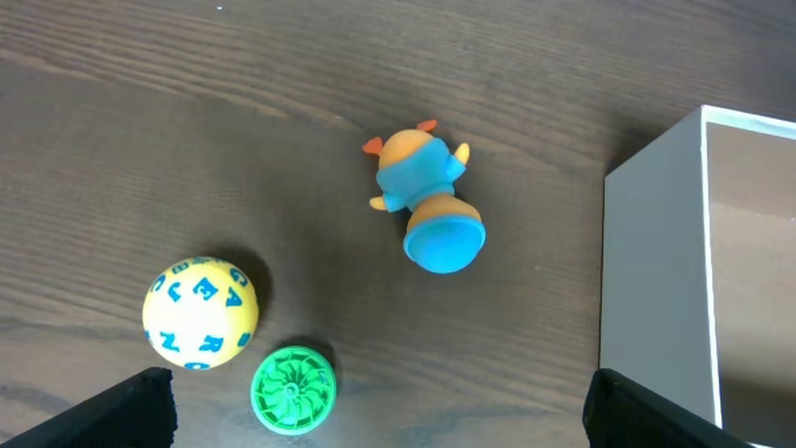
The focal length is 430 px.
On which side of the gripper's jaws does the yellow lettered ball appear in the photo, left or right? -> left
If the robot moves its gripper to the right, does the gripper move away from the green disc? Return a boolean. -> true
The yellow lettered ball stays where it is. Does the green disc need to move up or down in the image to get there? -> up
